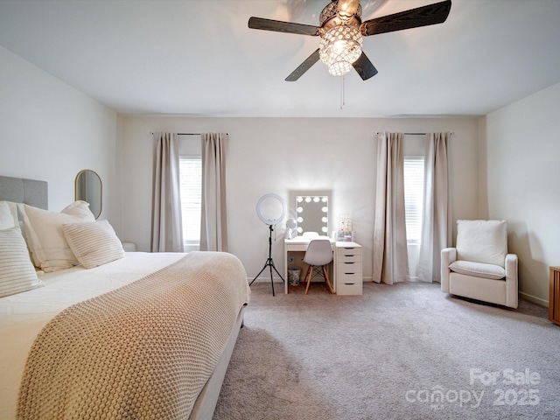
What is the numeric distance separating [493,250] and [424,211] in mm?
957

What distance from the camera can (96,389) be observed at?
654 millimetres

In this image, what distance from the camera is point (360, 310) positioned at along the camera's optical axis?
2547 millimetres

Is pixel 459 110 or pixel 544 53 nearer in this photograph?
pixel 544 53

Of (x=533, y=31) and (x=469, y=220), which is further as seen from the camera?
(x=469, y=220)

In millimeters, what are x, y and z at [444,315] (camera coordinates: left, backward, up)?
(-1838, -2408, -1181)

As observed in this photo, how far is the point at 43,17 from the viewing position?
1.65m

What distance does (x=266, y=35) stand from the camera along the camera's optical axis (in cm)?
183

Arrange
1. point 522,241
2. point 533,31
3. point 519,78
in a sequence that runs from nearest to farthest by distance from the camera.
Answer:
point 533,31
point 519,78
point 522,241

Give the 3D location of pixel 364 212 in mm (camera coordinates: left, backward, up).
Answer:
(-1411, -3592, -37)

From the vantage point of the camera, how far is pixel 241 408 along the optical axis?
1297mm

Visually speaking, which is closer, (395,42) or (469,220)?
(395,42)

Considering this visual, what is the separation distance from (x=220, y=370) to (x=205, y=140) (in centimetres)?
311

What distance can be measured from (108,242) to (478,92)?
14.7ft

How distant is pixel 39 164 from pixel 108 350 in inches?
105

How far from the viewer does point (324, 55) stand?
1.43 meters

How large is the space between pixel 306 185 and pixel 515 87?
112 inches

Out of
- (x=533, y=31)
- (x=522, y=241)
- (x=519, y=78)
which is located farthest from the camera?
(x=522, y=241)

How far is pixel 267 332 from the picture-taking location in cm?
208

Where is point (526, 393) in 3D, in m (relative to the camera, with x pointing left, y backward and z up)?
(-1.63, -1.42, -1.21)

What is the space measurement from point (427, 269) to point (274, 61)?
3.67 meters

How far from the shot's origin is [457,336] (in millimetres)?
2014

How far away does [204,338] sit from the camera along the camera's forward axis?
1.03 metres
